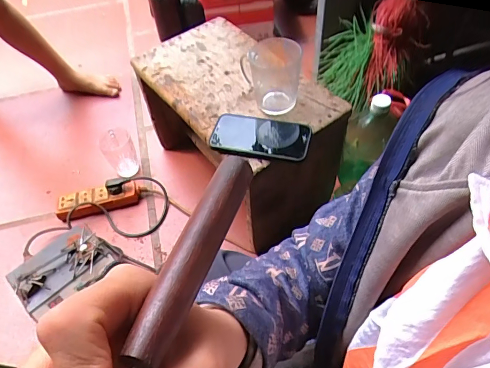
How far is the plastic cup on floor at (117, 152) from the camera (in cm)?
96.3
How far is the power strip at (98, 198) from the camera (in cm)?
90.6
